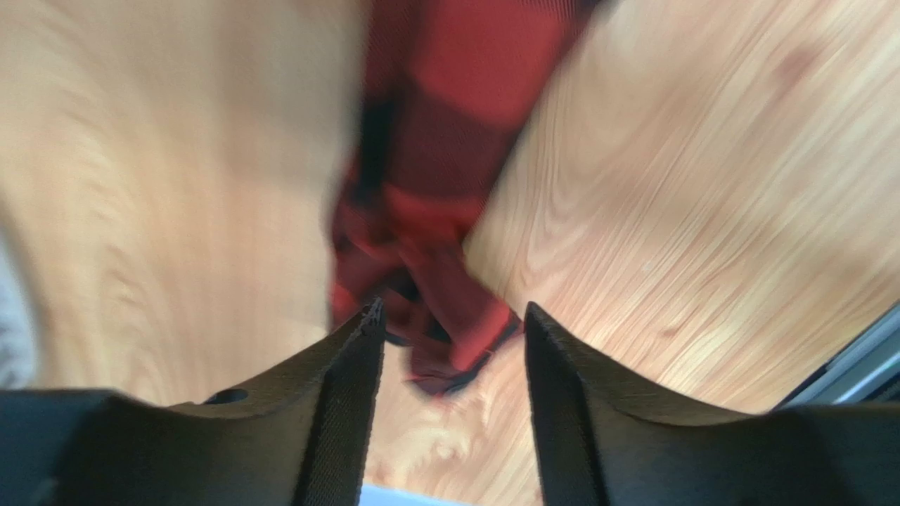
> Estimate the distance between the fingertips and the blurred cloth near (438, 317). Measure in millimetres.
55
